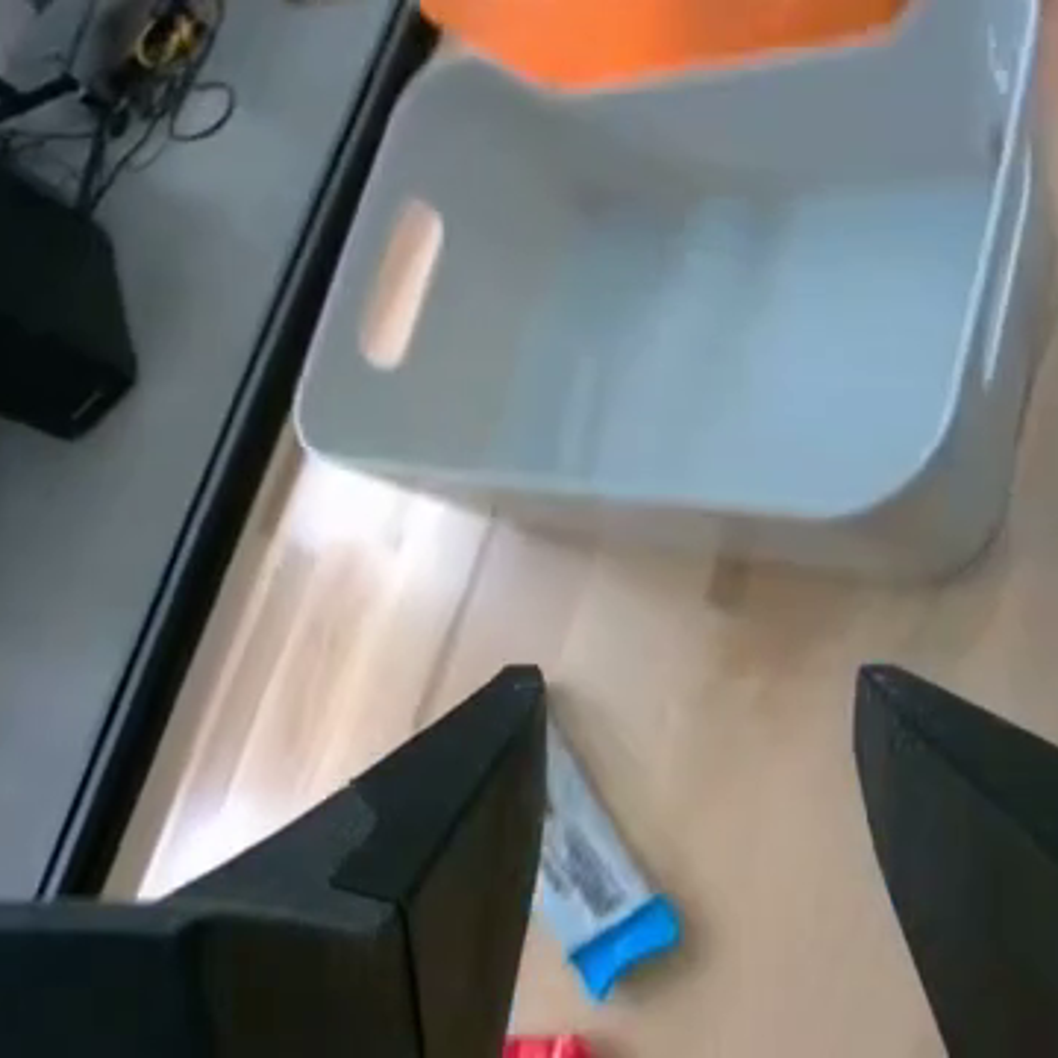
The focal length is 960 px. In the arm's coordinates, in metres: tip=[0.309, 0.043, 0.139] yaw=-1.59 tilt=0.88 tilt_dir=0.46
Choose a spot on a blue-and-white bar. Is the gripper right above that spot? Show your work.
Blue-and-white bar: pixel (598, 886)
Going straight down, the gripper lands at: (967, 827)
Offset right in the picture ≈ -0.098 m
Offset up in the picture ≈ -0.011 m
Picture right, in the arm's axes = (cos(yaw), sin(yaw)) = (cos(-1.59), sin(-1.59)) = (-0.019, -1.000)
Picture up, in the arm's axes = (-sin(yaw), cos(yaw)) = (1.000, -0.019)
Move = offset right * picture right + offset up * picture up = -0.098 * (-0.019, -1.000) + (-0.011) * (1.000, -0.019) = (-0.009, 0.098) m
Target = tip + move = (0.309, 0.043) + (-0.009, 0.098) = (0.300, 0.141) m
Distance to move = sqrt((-0.009)^2 + 0.098^2) = 0.098 m
Lined up (within 0.02 m)? 0.098 >= 0.02, so no
